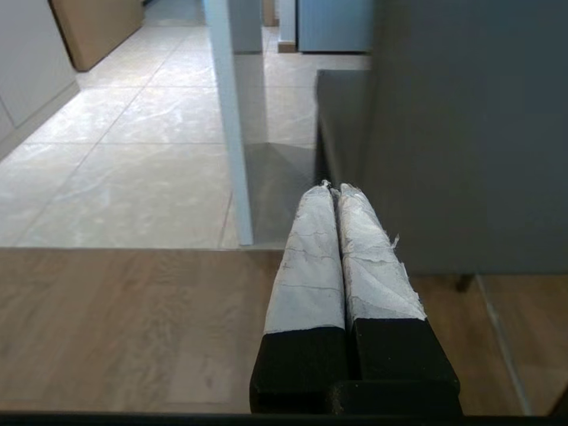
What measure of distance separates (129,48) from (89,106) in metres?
0.911

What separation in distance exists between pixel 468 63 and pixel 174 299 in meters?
0.919

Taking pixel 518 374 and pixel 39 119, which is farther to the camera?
pixel 39 119

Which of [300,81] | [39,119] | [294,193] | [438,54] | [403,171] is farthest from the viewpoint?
[300,81]

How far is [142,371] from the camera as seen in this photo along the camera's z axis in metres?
0.850

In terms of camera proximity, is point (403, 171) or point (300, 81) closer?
point (403, 171)

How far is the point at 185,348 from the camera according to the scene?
2.910ft

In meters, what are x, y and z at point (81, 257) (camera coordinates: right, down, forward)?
(-0.578, 0.127, 1.108)

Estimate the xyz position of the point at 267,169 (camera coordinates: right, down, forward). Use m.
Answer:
(-0.061, -0.162, 1.430)

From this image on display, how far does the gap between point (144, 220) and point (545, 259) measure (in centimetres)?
112.4

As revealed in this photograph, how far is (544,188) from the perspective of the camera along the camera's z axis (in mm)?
274

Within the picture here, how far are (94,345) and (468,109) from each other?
0.944m

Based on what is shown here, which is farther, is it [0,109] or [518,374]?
[0,109]

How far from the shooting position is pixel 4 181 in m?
1.405

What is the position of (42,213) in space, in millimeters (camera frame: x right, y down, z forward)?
(-786, 3, 1261)

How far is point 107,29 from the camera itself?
8.215ft

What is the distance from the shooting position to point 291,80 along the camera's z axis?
82.81 inches

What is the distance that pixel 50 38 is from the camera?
5.910 feet

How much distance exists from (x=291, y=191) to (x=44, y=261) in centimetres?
77.6

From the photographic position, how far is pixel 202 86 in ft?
6.762

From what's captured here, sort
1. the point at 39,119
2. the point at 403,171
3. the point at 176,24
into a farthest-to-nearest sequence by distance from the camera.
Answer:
1. the point at 176,24
2. the point at 39,119
3. the point at 403,171

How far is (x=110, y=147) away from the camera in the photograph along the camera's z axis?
5.193ft

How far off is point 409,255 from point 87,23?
2.576 meters
